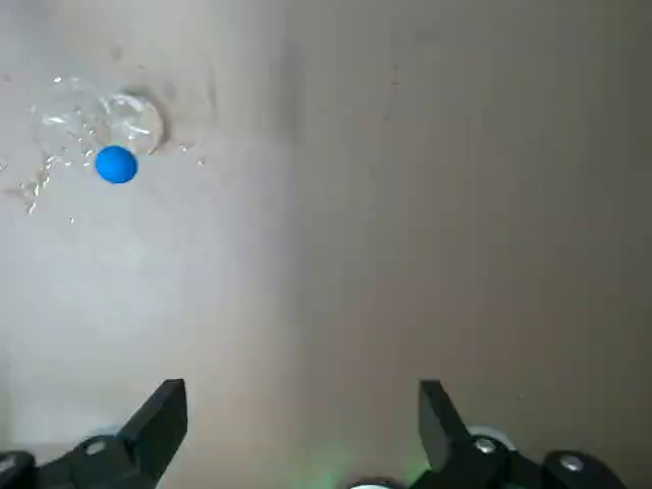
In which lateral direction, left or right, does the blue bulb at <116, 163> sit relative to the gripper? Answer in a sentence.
Measured against the claw, the blue bulb at <116, 163> lies left.

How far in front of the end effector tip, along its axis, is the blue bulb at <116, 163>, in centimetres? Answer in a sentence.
Measured along the approach axis, the fingertips are short of the blue bulb at <116, 163> by 20.2 centimetres.

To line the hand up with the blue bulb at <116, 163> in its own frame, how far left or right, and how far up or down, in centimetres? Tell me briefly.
You'd move 17.8 centimetres left and 10.5 centimetres up.

